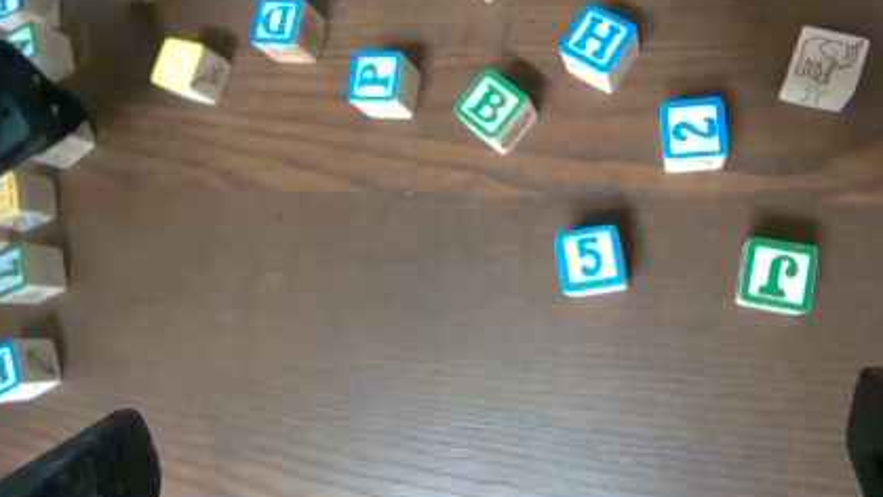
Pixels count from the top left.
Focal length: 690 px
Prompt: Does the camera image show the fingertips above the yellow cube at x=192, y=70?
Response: nope

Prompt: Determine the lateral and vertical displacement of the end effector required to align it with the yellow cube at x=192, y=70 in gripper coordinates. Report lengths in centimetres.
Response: left: 17.8 centimetres, down: 3.2 centimetres

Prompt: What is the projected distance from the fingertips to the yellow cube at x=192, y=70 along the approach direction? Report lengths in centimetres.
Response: about 33.9 centimetres

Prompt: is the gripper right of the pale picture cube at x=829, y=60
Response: nope

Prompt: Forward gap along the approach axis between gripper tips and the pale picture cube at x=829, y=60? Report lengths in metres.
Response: about 0.248 metres

